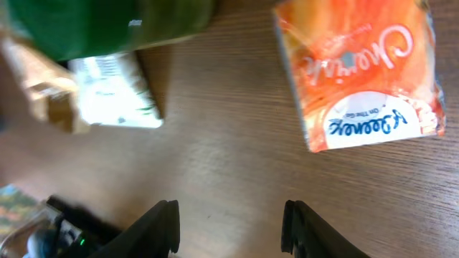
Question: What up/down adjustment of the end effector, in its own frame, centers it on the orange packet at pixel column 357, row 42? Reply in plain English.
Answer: In the gripper frame, the vertical correction needed to align with the orange packet at pixel column 357, row 42 is 6.4 cm up.

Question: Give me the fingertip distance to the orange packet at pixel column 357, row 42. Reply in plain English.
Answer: The orange packet lies roughly 8.6 cm from the fingertips.

